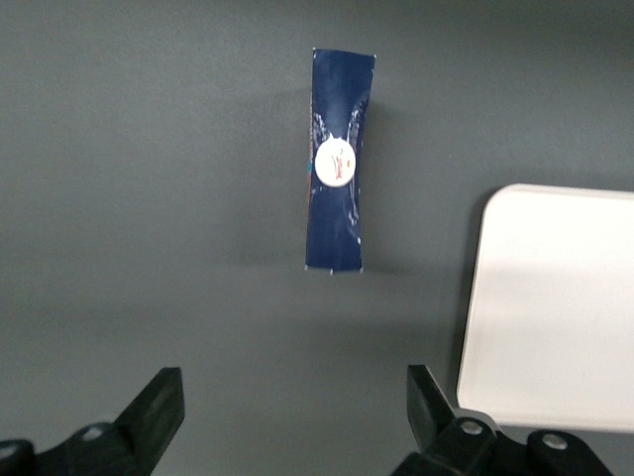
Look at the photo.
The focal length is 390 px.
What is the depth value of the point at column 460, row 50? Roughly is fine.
14 inches.
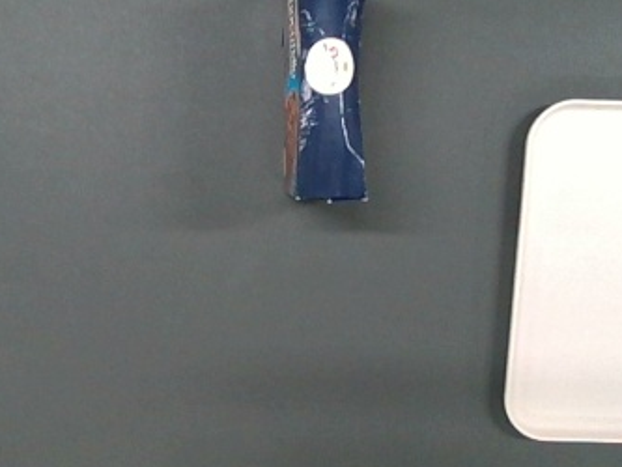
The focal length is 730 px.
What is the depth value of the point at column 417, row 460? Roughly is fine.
21 inches.
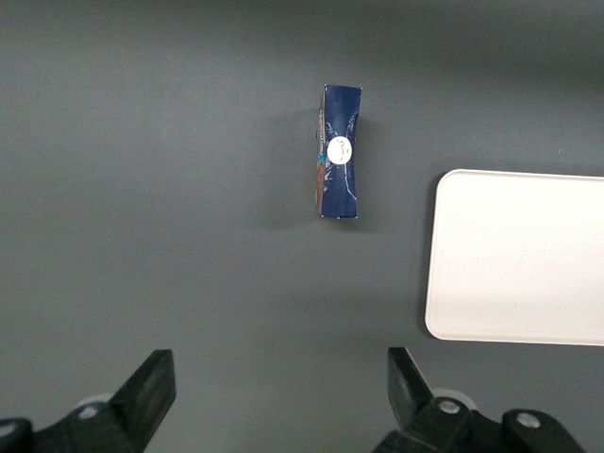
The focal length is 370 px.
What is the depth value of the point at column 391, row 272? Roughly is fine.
20 inches.
